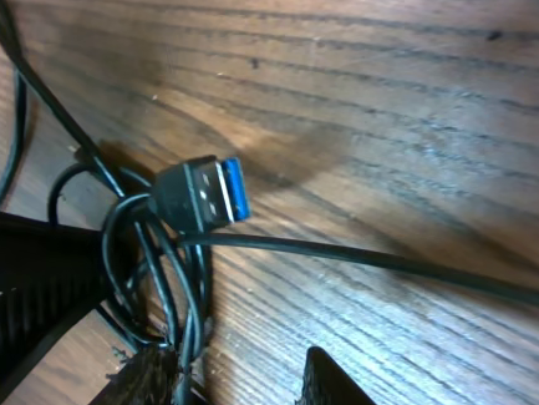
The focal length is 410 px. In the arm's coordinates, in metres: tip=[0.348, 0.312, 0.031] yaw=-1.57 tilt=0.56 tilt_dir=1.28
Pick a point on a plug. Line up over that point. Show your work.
Plug: pixel (199, 198)
Spot straight below the gripper: (306, 299)
Error right in the picture ≈ -0.018 m
Error up in the picture ≈ 0.036 m
Picture right, in the arm's axes = (cos(yaw), sin(yaw)) = (cos(-1.57), sin(-1.57)) = (0.001, -1.000)
Picture up, in the arm's axes = (-sin(yaw), cos(yaw)) = (1.000, 0.001)
Move = error right * picture right + error up * picture up = -0.018 * (0.001, -1.000) + 0.036 * (1.000, 0.001) = (0.036, 0.018) m
New position = tip + move = (0.348, 0.312) + (0.036, 0.018) = (0.384, 0.330) m
Distance to move = sqrt(0.036^2 + 0.018^2) = 0.040 m
Already lined up (within 0.02 m)? 0.040 >= 0.02, so no
